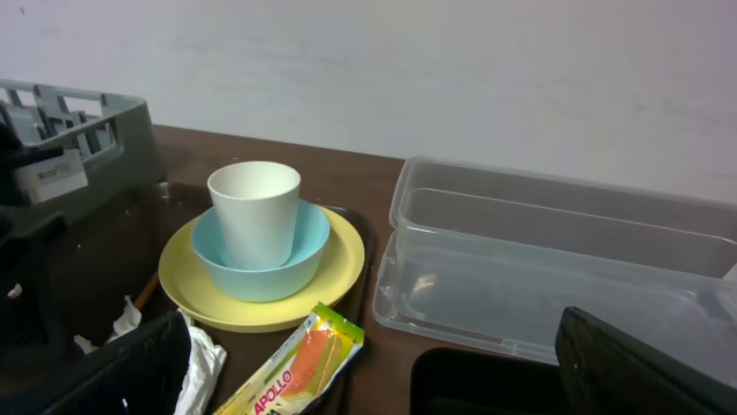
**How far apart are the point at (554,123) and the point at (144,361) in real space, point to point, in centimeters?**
58.2 centimeters

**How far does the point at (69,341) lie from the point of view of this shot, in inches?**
10.6 inches

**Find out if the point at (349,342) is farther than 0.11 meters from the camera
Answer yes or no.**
yes

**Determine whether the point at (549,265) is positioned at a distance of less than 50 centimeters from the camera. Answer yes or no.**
yes

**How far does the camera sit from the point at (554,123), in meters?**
0.540 meters

